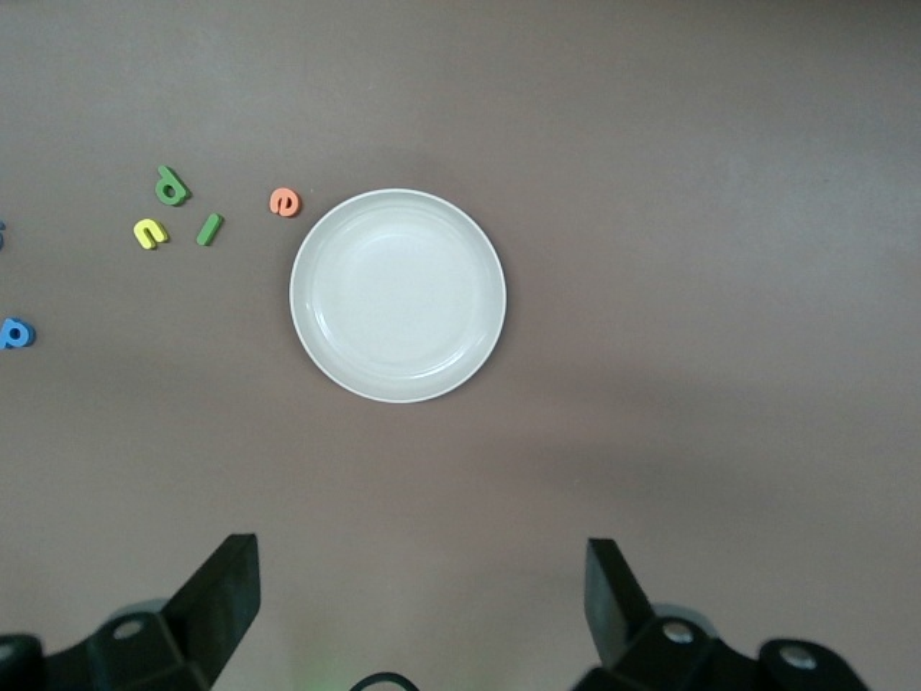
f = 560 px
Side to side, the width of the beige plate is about 201 mm.
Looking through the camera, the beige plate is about 532 mm away.
